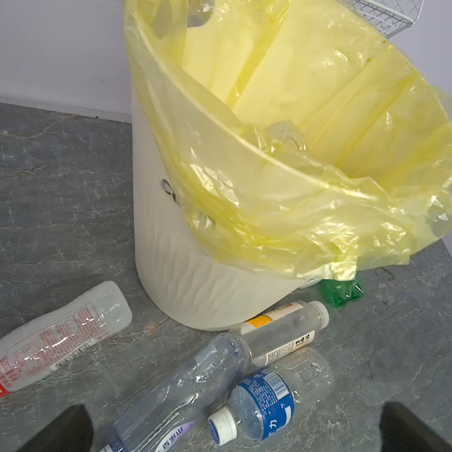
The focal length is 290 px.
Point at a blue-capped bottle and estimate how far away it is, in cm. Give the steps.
Pixel: (274, 394)
Endpoints: (211, 435), (328, 364)
Span in the image = √((328 − 211)² + (435 − 364)²) = 137 px
Physical span ≈ 16.3 cm
Distance from the camera = focal length × physical span ÷ span in the image = 290 × 16.3 ÷ 137 = 34.5 cm
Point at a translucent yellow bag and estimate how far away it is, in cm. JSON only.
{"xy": [277, 78], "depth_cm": 34.3}
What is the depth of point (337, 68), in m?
0.32
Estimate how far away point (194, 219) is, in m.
0.19
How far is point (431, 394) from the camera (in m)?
0.48
